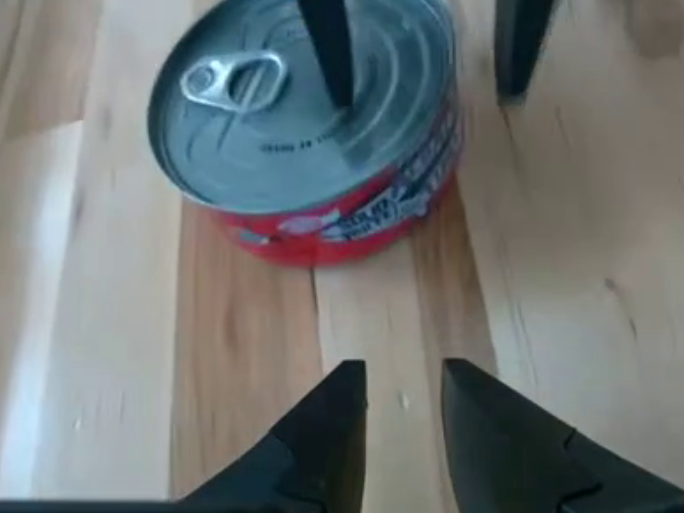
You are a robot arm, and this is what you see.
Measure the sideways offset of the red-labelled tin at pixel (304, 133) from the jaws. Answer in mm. Left: 23 mm.
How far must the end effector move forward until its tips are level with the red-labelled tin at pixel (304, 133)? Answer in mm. 45 mm.
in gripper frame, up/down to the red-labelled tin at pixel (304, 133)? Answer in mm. Up: 43 mm.
